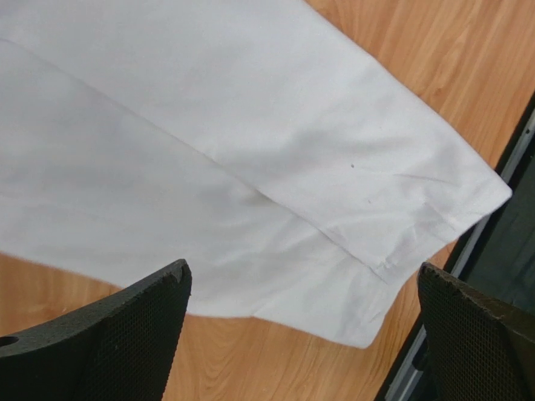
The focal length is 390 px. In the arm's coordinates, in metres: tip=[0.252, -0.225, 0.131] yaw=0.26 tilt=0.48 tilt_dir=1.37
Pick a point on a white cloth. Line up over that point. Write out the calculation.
White cloth: pixel (146, 132)
Spot straight below the gripper: (263, 172)
Offset right in the image ≈ -0.066 m
Offset up in the image ≈ 0.030 m
Image right, in the arm's axes = (cos(yaw), sin(yaw)) = (cos(0.26), sin(0.26)) = (0.966, 0.257)
Image up, in the arm's axes = (-sin(yaw), cos(yaw)) = (-0.257, 0.966)
Move = offset right · image right + offset up · image up = -0.066 · (0.966, 0.257) + 0.030 · (-0.257, 0.966) = (-0.071, 0.012) m
New position = tip + move = (0.252, -0.225) + (-0.071, 0.012) = (0.181, -0.213) m
Length of the move = √((-0.071)² + 0.012²) = 0.072 m
Lined up before moving (within 0.02 m)? 0.072 ≥ 0.02, so no
